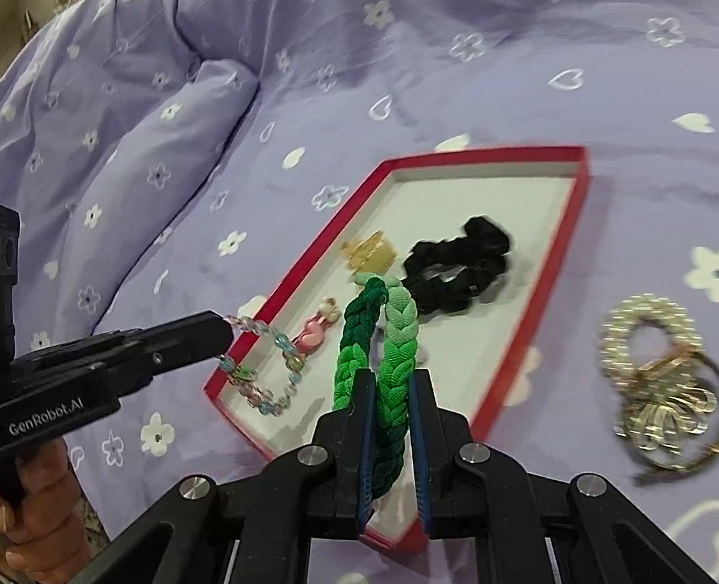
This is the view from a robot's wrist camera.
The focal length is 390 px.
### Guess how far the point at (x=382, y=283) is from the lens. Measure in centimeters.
About 14 centimeters.

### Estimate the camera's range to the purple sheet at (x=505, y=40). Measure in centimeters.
About 36 centimeters.

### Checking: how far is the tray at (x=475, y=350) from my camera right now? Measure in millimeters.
About 215 millimeters.

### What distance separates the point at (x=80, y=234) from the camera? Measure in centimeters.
About 54 centimeters.

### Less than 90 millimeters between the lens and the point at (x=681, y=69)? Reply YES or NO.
NO.

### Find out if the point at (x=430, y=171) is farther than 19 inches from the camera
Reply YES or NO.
NO.

